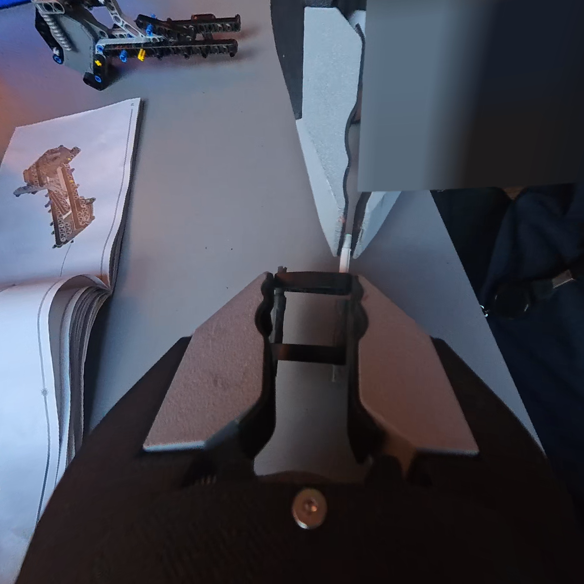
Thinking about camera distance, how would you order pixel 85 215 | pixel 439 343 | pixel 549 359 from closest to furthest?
1. pixel 439 343
2. pixel 549 359
3. pixel 85 215

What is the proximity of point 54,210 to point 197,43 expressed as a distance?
0.184 m

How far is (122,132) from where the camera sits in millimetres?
272

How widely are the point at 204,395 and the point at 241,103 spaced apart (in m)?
0.269

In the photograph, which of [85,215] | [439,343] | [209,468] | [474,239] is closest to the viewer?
[209,468]

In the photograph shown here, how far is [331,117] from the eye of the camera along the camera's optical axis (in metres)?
0.132

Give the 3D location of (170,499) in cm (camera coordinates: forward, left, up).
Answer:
(5.1, 2.1, -3.7)

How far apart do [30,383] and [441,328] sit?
8.68 inches

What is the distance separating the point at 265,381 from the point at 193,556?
0.039 metres

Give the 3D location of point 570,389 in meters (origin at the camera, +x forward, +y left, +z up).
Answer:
(0.187, -0.197, -0.068)

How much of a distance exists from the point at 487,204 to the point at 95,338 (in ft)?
1.311

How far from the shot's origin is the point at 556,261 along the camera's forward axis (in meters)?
0.203

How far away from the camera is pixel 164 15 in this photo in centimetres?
35.2

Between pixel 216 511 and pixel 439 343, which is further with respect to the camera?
pixel 439 343

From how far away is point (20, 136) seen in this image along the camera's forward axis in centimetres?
30.0

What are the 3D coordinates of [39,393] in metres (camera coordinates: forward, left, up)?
(0.160, 0.129, -0.054)

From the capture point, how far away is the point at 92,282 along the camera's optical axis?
0.196 m

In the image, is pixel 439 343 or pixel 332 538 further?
pixel 439 343

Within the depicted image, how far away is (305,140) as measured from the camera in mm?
137

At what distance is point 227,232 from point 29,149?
22.2cm

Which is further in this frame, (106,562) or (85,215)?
(85,215)

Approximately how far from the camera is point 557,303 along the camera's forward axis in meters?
0.196

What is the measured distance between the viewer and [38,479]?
0.154m
